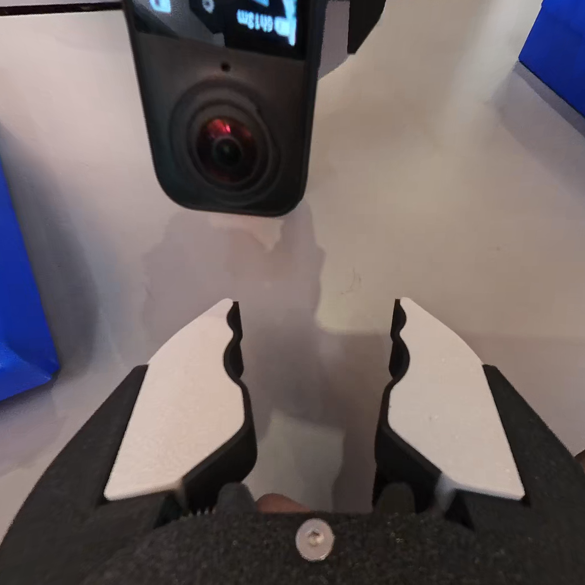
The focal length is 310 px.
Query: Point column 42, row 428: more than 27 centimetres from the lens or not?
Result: No.
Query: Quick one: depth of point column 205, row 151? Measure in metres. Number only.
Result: 0.091
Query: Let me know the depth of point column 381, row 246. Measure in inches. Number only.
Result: 9.5
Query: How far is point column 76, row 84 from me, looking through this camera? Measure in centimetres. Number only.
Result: 32.9
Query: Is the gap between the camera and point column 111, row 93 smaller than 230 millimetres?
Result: No.
